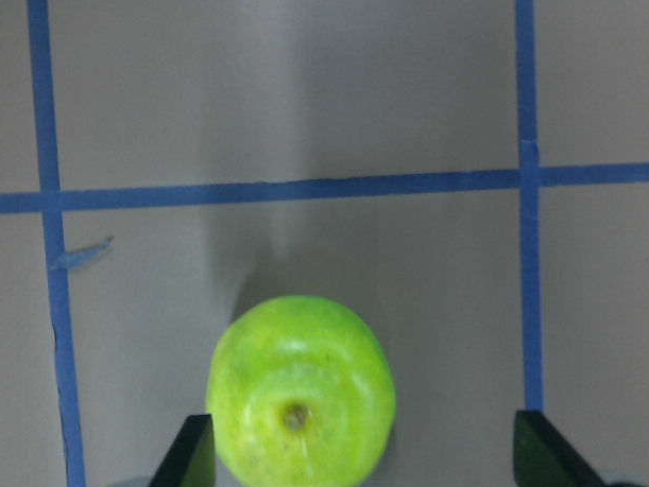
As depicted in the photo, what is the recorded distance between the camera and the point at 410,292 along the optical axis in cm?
25.0

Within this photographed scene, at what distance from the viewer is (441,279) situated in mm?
250

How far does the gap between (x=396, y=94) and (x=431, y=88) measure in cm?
1.8

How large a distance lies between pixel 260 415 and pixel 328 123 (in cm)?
13.9

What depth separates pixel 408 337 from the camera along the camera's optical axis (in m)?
0.252

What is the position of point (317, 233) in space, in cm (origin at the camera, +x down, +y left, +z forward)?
(-0.5, 0.4, 24.7)

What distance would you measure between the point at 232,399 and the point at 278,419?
0.020 meters

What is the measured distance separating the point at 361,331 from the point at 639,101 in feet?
0.604

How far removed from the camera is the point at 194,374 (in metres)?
0.250

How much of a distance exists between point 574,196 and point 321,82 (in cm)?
14.0

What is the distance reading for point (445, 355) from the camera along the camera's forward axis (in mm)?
253

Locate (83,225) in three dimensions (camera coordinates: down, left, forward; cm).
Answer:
(-0.9, 11.9, 24.3)

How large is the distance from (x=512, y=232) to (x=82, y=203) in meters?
0.215

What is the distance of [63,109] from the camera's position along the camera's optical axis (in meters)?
0.238

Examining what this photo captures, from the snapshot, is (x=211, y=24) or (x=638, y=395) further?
(x=638, y=395)

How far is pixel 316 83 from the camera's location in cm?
24.2

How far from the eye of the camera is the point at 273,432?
19.1cm

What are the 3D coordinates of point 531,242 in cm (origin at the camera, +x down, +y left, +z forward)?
(-0.1, -10.5, 25.1)

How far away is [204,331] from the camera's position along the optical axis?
0.248 metres
